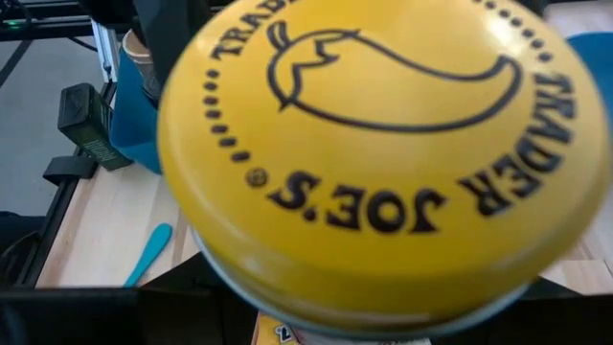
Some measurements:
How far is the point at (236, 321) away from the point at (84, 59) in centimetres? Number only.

221.7

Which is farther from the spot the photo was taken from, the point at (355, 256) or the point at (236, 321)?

point at (236, 321)

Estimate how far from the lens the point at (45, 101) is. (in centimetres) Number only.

160.5

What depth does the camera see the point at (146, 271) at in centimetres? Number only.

30.2

